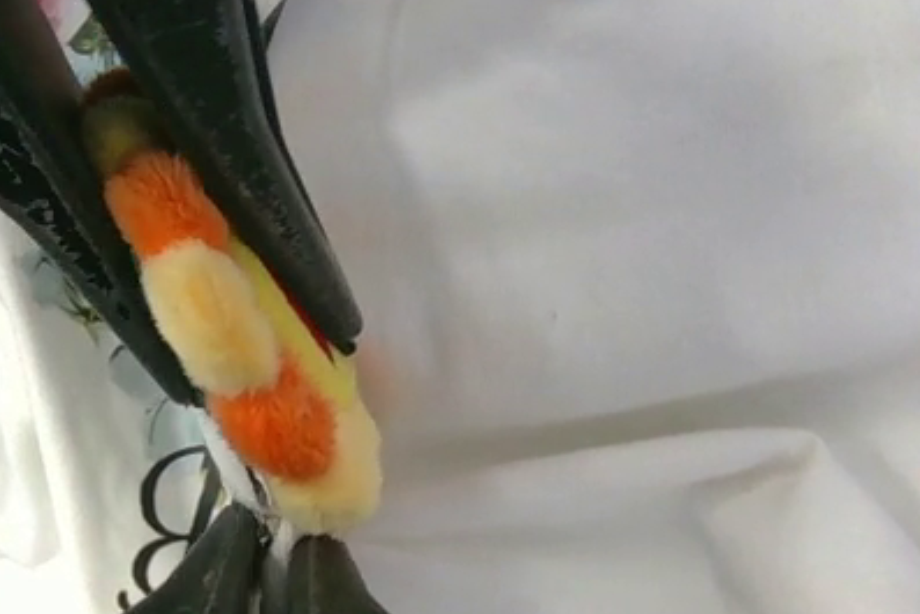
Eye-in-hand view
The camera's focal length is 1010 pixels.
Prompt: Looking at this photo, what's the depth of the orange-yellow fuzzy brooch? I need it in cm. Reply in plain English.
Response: Maybe 10.7 cm.

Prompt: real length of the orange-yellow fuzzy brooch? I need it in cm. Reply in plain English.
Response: Estimated 5.5 cm.

